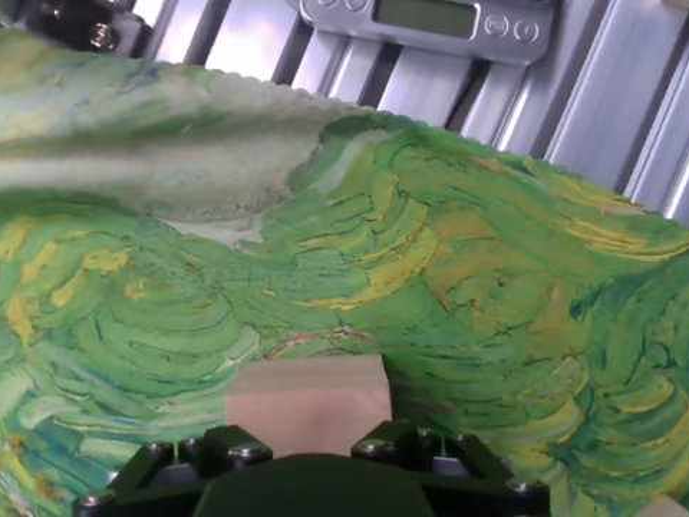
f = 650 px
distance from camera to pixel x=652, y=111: 29.4 cm
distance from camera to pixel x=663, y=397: 29.3 cm
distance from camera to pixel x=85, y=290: 29.0 cm
